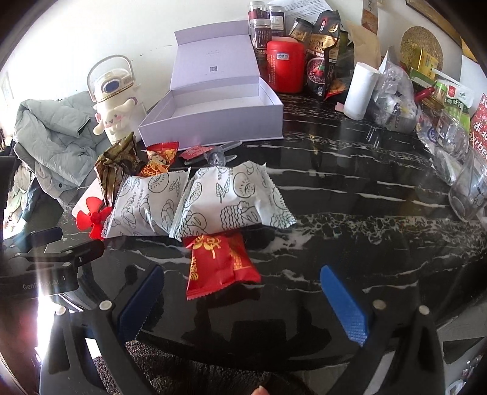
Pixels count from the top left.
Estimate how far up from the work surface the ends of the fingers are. The tips are 3.3 centimeters up.
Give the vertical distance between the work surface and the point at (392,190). Its height is 0.0 centimeters.
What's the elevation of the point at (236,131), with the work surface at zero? Its height is 2.0 centimeters.
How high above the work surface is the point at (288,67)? Its height is 8.1 centimeters.
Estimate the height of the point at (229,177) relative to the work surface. Its height is 4.9 centimeters.
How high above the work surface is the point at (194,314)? Its height is 0.0 centimeters.
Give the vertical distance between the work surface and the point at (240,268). It's 3.3 centimeters up.
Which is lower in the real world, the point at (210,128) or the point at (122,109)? It's the point at (210,128).
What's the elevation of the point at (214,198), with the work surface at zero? It's 4.4 centimeters up.
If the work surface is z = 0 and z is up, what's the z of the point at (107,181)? Its height is 4.5 centimeters.
